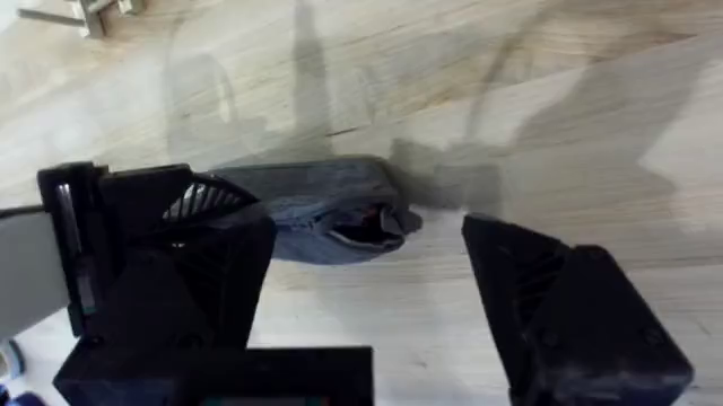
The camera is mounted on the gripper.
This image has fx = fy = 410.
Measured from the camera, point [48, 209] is 22.7 cm away.
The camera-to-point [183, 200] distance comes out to 27.6 cm.
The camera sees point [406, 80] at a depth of 30.9 cm.
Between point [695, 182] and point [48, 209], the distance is 37.4 cm.
